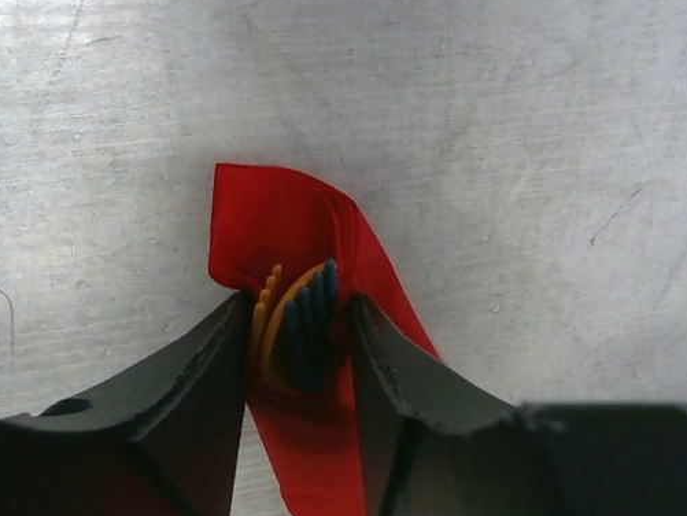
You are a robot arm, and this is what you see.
> Could you tell me how far apart the scuffed grey worktop at (543,70) and the slim plastic utensils at (311,324) really are?
A. 9.1 centimetres
B. 15.6 centimetres
C. 26.7 centimetres
D. 5.3 centimetres
A
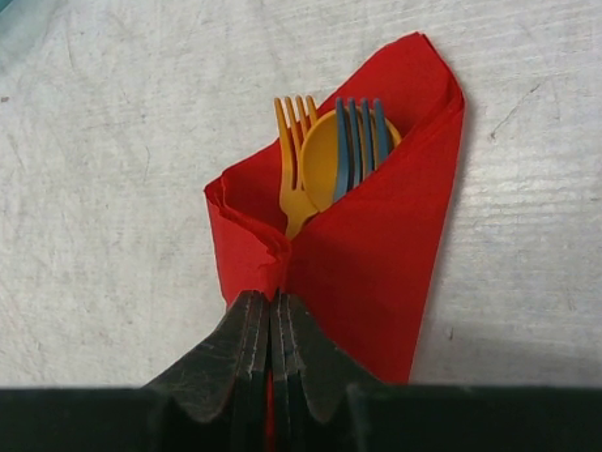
> Could you tell me how far apart the paper napkin at (379,221) and the blue fork at (359,136) really are?
A. 1.8 centimetres
B. 1.1 centimetres
C. 5.2 centimetres
D. 3.1 centimetres
D
